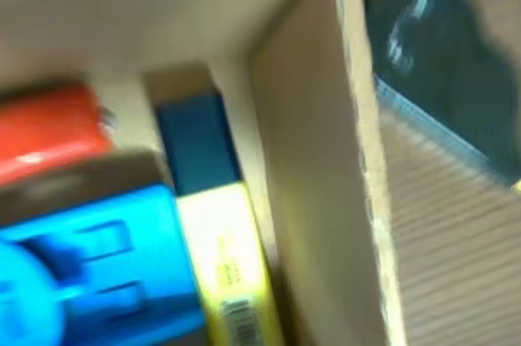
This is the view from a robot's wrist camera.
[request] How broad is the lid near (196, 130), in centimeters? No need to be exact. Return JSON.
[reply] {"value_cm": 2}
